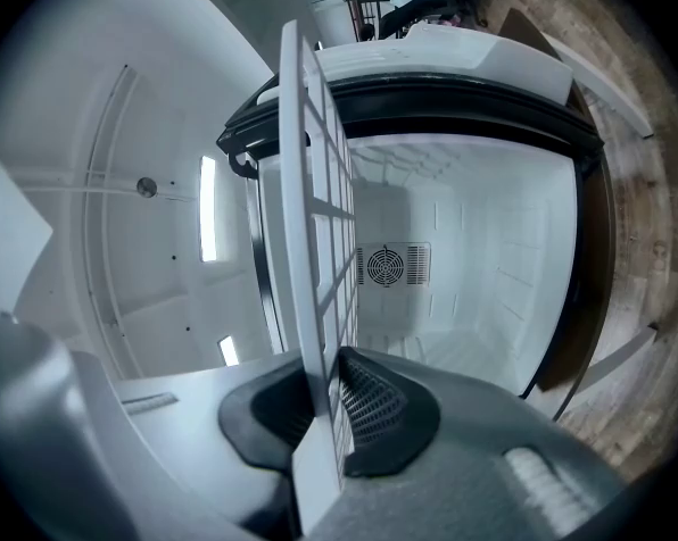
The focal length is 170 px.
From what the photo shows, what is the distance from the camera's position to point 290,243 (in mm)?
64

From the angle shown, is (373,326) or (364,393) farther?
(373,326)

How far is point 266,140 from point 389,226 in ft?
0.920

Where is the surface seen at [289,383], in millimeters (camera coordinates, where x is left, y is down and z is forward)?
(21, 49, 66)

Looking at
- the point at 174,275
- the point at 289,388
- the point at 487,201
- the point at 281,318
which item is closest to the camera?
the point at 289,388

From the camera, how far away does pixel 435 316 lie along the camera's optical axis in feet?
1.243

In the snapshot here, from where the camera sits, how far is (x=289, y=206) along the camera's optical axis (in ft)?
0.200

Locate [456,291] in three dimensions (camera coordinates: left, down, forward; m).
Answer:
(-0.273, 0.051, 0.355)

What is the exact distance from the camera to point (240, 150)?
0.148 m

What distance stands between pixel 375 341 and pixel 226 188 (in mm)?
3426

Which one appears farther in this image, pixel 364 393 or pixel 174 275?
pixel 174 275

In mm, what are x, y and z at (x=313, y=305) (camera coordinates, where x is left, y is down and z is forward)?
(10, 14, 69)

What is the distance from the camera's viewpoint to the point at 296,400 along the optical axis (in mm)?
71

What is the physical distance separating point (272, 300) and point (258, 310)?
3.826m

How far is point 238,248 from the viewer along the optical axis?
9.781 feet

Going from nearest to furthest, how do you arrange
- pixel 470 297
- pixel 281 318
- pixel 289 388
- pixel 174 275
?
pixel 289 388 < pixel 281 318 < pixel 470 297 < pixel 174 275

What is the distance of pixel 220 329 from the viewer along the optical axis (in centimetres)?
250.4

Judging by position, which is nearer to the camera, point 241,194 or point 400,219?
point 400,219

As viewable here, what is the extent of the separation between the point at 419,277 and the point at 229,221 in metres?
3.310

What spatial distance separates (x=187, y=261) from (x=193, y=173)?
1.353 metres

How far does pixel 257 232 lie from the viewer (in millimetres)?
201

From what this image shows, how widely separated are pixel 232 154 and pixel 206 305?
297.8cm

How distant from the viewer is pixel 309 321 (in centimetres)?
7.0
